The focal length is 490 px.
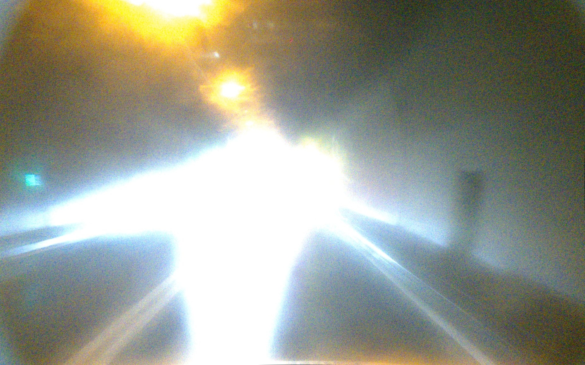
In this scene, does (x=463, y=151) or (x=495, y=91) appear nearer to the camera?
(x=495, y=91)

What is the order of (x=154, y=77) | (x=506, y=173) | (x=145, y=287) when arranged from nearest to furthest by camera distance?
(x=145, y=287)
(x=506, y=173)
(x=154, y=77)

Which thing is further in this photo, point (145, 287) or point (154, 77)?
point (154, 77)

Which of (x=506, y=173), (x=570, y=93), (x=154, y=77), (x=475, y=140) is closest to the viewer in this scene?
(x=570, y=93)

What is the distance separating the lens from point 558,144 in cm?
640

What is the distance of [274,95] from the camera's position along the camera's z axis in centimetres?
7327

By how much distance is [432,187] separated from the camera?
12.1 m

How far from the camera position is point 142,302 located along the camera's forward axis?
617 cm

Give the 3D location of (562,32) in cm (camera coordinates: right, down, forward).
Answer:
(330, -175, 614)

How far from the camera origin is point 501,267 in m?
7.62

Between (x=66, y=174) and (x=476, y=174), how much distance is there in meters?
12.4

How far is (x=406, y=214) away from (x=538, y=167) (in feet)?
23.4

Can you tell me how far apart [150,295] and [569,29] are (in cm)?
627

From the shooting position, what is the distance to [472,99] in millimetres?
9196

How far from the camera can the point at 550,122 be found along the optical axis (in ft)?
21.7

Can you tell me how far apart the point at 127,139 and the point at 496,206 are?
1691 cm

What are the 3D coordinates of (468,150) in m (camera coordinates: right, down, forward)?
(3.36, -0.54, 9.65)

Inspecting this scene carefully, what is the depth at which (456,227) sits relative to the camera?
10.0 m

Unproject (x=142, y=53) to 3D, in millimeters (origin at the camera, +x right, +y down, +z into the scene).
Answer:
(-4420, -3430, 14036)

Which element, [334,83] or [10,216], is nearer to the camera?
[10,216]

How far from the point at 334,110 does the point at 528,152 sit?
66.9 m

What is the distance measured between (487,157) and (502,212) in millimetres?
1152

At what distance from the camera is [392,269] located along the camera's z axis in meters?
8.54
